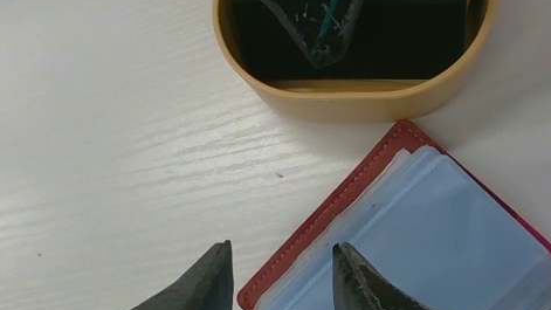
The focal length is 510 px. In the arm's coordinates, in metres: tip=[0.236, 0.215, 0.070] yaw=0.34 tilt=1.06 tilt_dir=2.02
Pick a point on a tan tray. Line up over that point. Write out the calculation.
Tan tray: pixel (318, 100)
Spot straight below the gripper: (311, 258)
Gap right in the image ≈ 0.009 m
Gap up in the image ≈ 0.055 m
Image right, in the arm's axes = (cos(yaw), sin(yaw)) = (cos(0.34), sin(0.34)) = (0.943, 0.333)
Image up, in the arm's axes = (-sin(yaw), cos(yaw)) = (-0.333, 0.943)
Move = gap right * image right + gap up * image up = 0.009 * (0.943, 0.333) + 0.055 * (-0.333, 0.943) = (-0.010, 0.055) m
Goal = tip + move = (0.236, 0.215) + (-0.010, 0.055) = (0.226, 0.270) m
Length of the move = sqrt((-0.010)^2 + 0.055^2) = 0.056 m
Lined up to begin with (within 0.02 m)? 0.056 >= 0.02, so no
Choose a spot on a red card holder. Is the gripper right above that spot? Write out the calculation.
Red card holder: pixel (407, 137)
Spot straight below the gripper: (311, 258)
Gap right in the image ≈ 0.041 m
Gap up in the image ≈ 0.049 m
Image right, in the arm's axes = (cos(yaw), sin(yaw)) = (cos(0.34), sin(0.34)) = (0.943, 0.333)
Image up, in the arm's axes = (-sin(yaw), cos(yaw)) = (-0.333, 0.943)
Move = gap right * image right + gap up * image up = 0.041 * (0.943, 0.333) + 0.049 * (-0.333, 0.943) = (0.022, 0.060) m
Goal = tip + move = (0.236, 0.215) + (0.022, 0.060) = (0.258, 0.275) m
Length of the move = sqrt(0.022^2 + 0.060^2) = 0.064 m
Lined up (within 0.02 m)? 0.064 >= 0.02, so no
